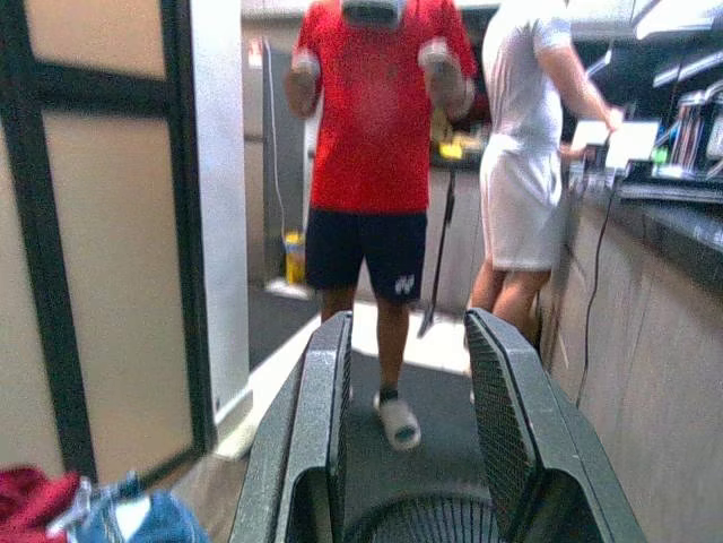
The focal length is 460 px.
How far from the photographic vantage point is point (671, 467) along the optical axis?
60.5 cm

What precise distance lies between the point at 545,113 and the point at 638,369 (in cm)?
89.0

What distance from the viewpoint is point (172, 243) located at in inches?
42.98

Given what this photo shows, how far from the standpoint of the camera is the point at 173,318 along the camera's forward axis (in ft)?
3.71

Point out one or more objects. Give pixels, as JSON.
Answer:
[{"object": "framed door panel", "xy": [102, 227]}, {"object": "red shirt", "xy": [380, 102]}, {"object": "counter", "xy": [665, 215]}]

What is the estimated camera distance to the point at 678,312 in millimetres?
650

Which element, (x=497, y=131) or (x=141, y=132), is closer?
(x=141, y=132)

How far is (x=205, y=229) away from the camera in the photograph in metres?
1.16

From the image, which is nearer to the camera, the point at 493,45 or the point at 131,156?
the point at 131,156

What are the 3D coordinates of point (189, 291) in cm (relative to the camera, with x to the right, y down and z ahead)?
(-42.9, 5.5, 115.4)

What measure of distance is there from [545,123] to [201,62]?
3.246 feet

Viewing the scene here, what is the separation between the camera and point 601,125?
1.39 metres

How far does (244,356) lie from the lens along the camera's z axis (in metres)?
1.42

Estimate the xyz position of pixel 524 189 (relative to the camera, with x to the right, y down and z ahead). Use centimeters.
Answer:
(51.1, -24.7, 140.8)

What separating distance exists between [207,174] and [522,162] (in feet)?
3.03

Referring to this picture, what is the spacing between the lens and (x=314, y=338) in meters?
0.09

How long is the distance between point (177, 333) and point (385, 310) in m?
0.58
